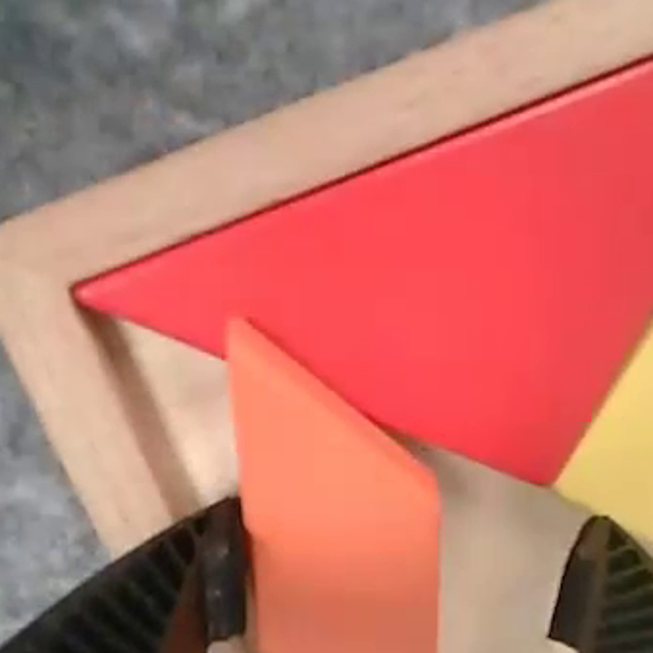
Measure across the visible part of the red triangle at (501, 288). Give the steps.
Real size ≈ 4.7 cm
Edges: (443, 142), (567, 455)
Apparent size = √((567 − 443)² + (455 − 142)²) = 337 px
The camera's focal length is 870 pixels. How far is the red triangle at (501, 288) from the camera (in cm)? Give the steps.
Distance = focal length × real size ÷ apparent size = 870 × 4.7 ÷ 337 = 12.1 cm
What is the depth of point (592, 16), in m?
0.106
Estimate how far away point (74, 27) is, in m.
0.109
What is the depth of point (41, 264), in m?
0.108
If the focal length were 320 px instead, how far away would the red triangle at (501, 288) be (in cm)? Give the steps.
Distance = focal length × real size ÷ apparent size = 320 × 4.7 ÷ 337 = 4.5 cm
